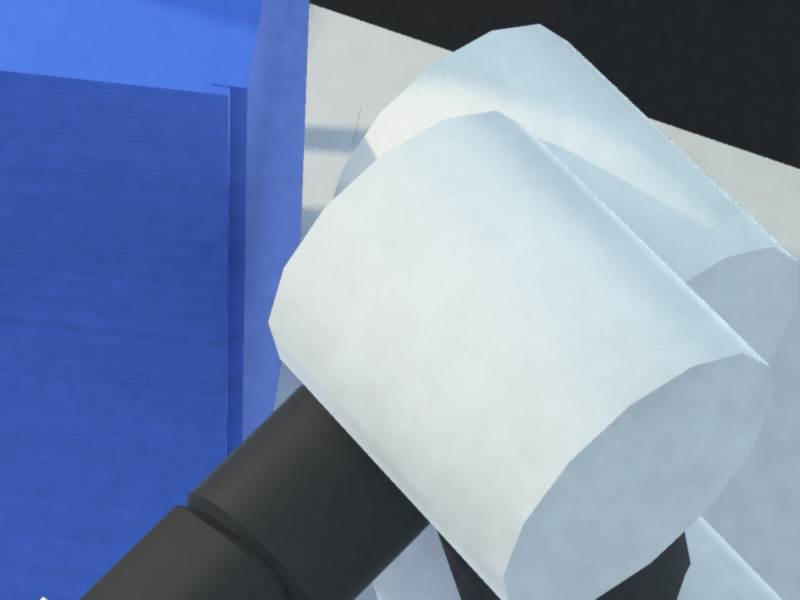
The distance from the camera to point (26, 406) is 119.5 centimetres.
Relative to the camera, point (650, 486) sits at a depth of 98.7 centimetres.
The scene depth at point (218, 463) is 121.1 centimetres.
The straight-line distance between point (51, 397) and point (26, 406) is 1.2 centimetres.
Depth comparison of point (51, 397) and point (667, 331): the farther is point (51, 397).
Point (183, 24) sits 106.4 centimetres from the camera.
The estimated depth of point (196, 471) from the camera is 121.7 centimetres.
